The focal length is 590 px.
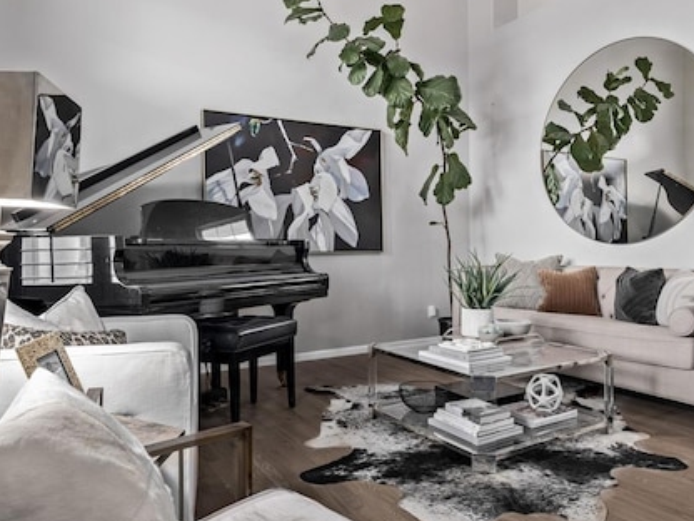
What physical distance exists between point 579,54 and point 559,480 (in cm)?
361

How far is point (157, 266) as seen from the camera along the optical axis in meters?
3.25

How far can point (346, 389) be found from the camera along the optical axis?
3830 mm

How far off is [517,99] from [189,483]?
449cm

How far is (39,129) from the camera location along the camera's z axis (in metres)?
1.24

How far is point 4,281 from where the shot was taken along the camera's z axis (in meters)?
1.39

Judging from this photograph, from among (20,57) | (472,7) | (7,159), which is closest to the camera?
(7,159)

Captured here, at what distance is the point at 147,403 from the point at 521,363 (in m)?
1.63

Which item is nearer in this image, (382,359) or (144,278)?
(144,278)

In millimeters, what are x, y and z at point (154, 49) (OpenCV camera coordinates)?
(-1361, -1506, 4276)

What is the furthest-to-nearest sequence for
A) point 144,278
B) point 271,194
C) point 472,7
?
point 472,7 > point 271,194 > point 144,278

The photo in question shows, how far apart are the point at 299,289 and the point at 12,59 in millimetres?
2324

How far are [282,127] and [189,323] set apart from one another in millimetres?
2615

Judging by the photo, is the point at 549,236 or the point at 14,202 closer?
the point at 14,202

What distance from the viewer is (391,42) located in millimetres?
5314

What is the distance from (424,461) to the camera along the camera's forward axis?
2.53m

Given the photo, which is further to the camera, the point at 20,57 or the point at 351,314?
the point at 351,314

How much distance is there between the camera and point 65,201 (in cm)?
147

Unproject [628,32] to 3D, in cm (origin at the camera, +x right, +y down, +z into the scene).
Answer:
(212, -171, 421)

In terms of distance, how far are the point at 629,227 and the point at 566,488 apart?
2.61 meters

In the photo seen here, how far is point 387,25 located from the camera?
4279 mm

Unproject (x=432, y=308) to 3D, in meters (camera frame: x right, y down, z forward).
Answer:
(0.81, 0.44, 5.41)

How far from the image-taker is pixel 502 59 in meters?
5.35
